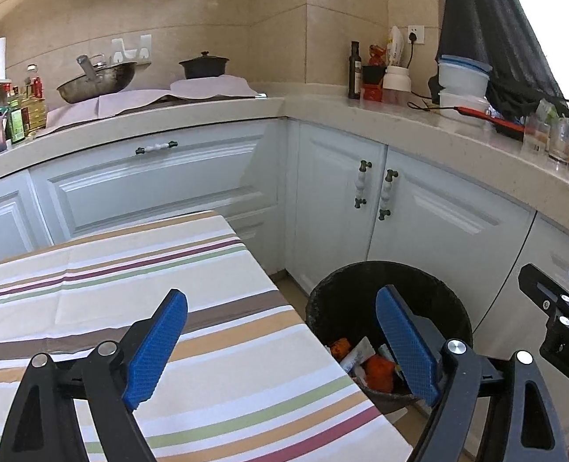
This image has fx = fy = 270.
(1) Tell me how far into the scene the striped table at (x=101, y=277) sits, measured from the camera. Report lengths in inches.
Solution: 12.5 inches.
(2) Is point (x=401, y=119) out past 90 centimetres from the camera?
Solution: No.
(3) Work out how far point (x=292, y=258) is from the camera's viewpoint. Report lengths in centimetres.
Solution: 105.3 centimetres.
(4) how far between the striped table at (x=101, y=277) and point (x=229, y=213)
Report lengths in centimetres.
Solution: 58.3 centimetres.
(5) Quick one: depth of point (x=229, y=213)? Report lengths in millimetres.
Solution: 882 millimetres.
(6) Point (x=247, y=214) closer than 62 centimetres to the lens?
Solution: No.
